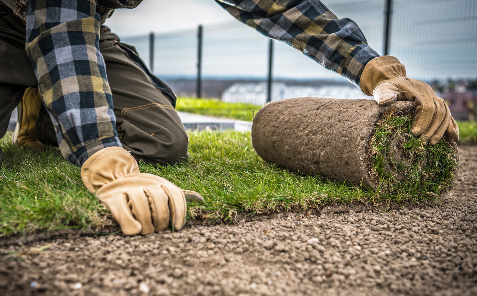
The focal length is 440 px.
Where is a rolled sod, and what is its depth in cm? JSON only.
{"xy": [354, 144], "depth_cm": 88.4}
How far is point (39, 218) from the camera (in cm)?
70.7
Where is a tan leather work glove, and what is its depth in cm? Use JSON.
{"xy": [134, 193], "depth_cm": 72.4}
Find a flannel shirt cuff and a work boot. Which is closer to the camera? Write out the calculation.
Flannel shirt cuff: pixel (90, 149), depth ~ 77.0 cm
Work boot: pixel (28, 120), depth ~ 119.0 cm
Comparison: 77.0 < 119.0
Closer to the camera: flannel shirt cuff
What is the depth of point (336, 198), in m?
0.88
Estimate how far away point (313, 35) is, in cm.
96.1
